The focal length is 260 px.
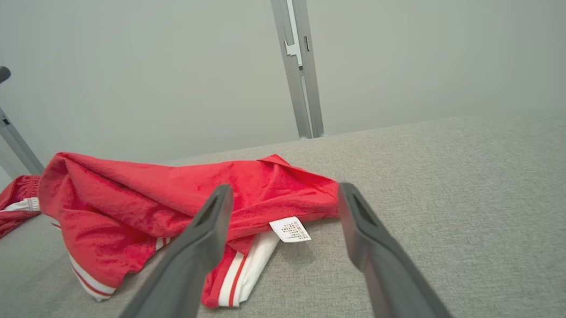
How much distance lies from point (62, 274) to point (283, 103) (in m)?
0.595

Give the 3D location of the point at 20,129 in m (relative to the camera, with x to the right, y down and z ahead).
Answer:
(-0.906, -0.102, 0.859)

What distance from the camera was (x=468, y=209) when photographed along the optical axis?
24.7 cm

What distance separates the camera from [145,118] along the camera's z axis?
0.796 meters

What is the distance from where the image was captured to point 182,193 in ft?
0.854

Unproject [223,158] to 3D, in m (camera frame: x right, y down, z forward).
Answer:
(-0.106, 0.000, 0.467)

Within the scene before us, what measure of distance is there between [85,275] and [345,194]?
0.873ft

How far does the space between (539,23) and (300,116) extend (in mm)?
578

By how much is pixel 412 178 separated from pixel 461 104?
52.7 centimetres

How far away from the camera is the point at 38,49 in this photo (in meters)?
0.721

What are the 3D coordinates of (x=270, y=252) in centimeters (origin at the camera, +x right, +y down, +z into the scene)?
(-1.1, 8.6, 23.9)

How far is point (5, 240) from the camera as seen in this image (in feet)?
1.269

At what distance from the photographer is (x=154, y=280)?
0.212 feet

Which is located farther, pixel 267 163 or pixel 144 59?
pixel 144 59

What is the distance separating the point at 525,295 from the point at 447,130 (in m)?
0.272

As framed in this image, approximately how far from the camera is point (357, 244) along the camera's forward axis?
0.085 metres

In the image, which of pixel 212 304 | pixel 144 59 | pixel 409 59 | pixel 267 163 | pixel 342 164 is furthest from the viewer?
pixel 144 59

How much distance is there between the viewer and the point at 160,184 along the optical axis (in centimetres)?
26.8

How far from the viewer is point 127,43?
0.697 m

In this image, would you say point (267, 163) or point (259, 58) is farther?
point (259, 58)

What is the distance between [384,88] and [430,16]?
0.181m

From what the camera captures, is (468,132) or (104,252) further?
(468,132)

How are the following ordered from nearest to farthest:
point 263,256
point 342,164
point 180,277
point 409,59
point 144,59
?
point 180,277 < point 263,256 < point 342,164 < point 409,59 < point 144,59
